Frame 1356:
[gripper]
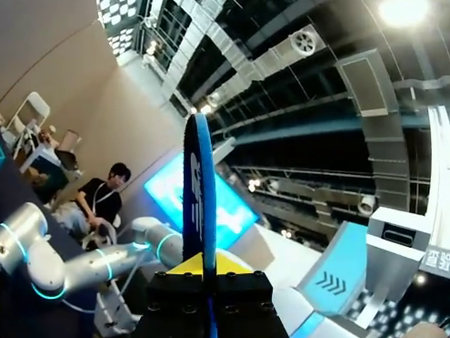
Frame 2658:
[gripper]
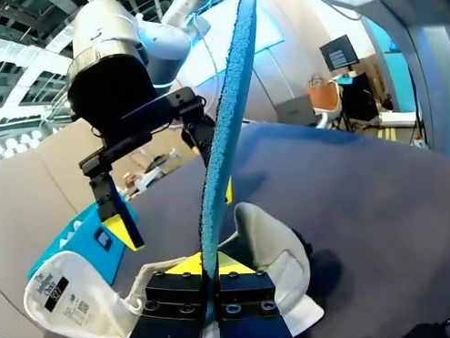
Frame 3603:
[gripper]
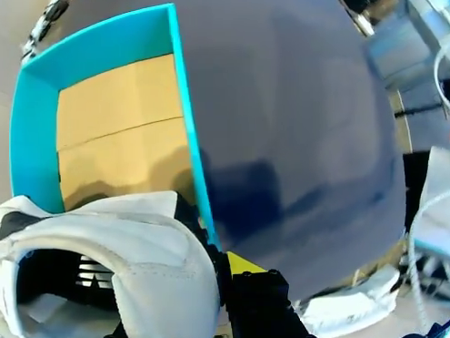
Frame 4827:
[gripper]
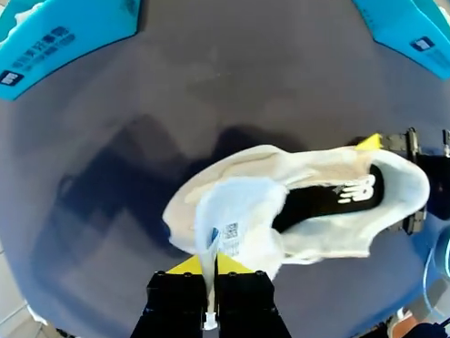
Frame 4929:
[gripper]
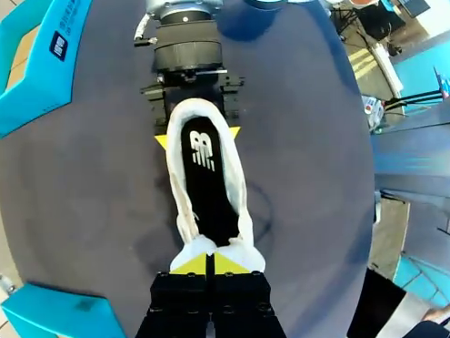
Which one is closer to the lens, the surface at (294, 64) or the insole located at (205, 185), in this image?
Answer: the insole located at (205, 185)
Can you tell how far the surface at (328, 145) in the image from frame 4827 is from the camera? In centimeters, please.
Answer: 22 cm
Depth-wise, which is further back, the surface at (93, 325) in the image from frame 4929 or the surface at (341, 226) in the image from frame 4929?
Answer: the surface at (341, 226) in the image from frame 4929
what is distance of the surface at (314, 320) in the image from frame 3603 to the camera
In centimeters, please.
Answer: 102 cm
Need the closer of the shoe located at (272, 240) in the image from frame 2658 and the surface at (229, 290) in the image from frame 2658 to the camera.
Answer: the surface at (229, 290) in the image from frame 2658
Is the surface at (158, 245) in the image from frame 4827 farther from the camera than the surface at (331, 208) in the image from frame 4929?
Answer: no
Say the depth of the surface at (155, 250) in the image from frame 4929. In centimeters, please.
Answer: 30 cm
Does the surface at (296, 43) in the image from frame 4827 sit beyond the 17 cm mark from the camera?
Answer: yes
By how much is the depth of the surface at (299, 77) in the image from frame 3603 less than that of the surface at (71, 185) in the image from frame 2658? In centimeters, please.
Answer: 143 cm
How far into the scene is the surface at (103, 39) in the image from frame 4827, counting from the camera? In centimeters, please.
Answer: 19 cm
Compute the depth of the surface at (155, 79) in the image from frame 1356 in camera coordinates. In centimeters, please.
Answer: 719 cm
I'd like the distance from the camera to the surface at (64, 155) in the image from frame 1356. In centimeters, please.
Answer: 142 cm
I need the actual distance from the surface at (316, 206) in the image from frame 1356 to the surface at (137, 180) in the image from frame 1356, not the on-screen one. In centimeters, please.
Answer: 658 cm
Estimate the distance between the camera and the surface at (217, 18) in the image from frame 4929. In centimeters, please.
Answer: 31 cm
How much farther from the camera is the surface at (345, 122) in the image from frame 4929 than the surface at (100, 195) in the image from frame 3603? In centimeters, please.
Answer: 5 cm
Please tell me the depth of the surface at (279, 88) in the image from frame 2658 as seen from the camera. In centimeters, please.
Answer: 191 cm
